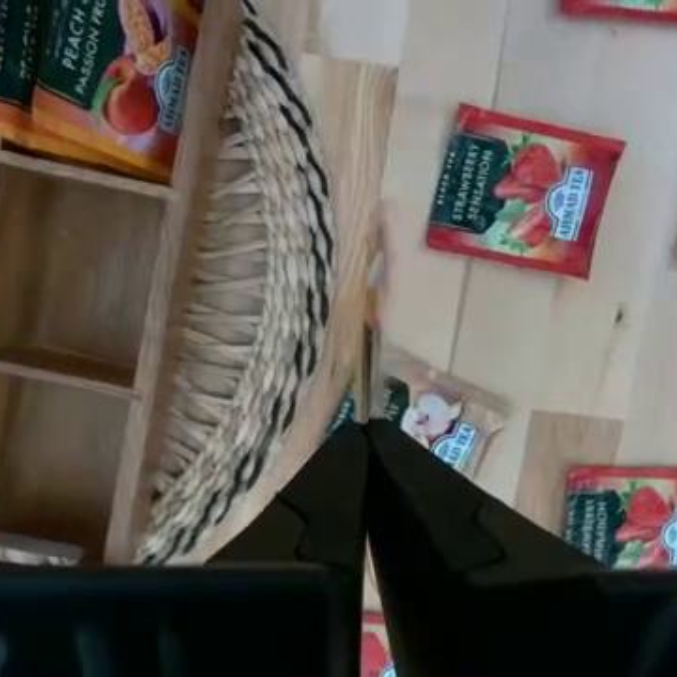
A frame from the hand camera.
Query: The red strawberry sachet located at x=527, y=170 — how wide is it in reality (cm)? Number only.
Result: 7
